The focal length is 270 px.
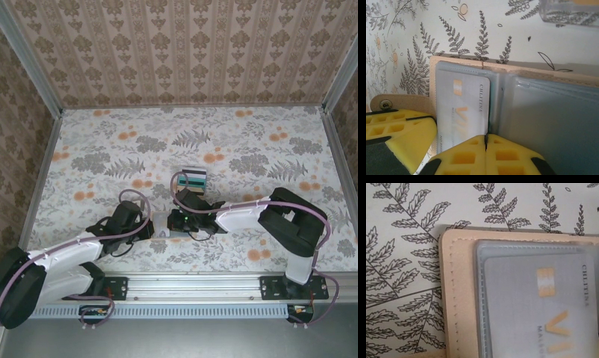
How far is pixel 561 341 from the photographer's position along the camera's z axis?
4.17 inches

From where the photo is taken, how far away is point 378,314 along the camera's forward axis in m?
0.083

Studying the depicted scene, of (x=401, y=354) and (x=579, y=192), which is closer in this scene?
(x=401, y=354)

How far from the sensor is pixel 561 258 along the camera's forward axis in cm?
11.1

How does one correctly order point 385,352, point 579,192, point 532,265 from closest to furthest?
point 385,352 < point 532,265 < point 579,192

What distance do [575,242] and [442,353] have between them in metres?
0.078

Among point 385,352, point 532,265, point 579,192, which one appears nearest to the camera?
point 385,352

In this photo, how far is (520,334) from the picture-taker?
98 millimetres

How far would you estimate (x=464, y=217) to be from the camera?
0.331ft

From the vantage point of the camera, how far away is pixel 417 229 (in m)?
0.092

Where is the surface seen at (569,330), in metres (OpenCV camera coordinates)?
(0.036, 0.024, 0.108)

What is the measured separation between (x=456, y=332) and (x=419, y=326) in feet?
0.041

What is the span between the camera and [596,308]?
0.117 m

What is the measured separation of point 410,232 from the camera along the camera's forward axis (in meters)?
0.091

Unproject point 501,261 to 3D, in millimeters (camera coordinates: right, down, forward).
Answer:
(7, -3, 100)

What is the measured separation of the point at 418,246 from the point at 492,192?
3.7cm

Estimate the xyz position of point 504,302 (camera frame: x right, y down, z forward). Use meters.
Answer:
(0.008, 0.012, 0.098)

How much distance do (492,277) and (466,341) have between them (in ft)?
0.081

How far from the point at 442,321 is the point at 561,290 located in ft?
0.164

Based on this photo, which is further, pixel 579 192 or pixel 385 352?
pixel 579 192

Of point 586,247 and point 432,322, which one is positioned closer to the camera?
point 432,322

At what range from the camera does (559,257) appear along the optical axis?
11.1cm
